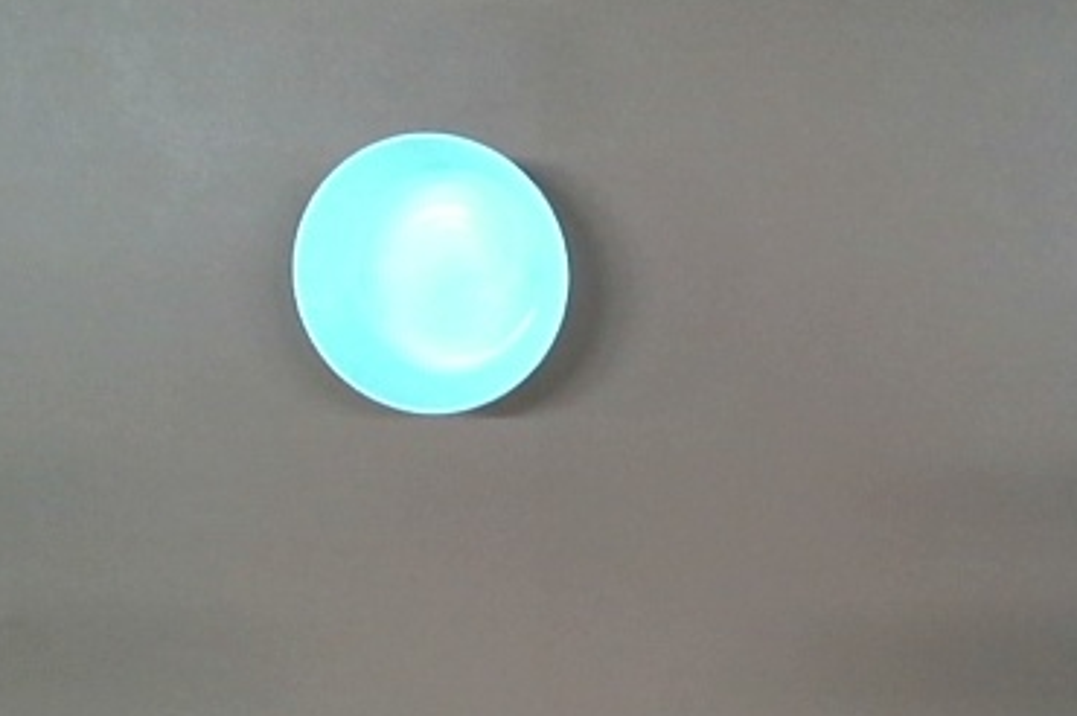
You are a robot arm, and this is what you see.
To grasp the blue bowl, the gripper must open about 0.120 metres.
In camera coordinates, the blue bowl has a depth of 0.522 metres.
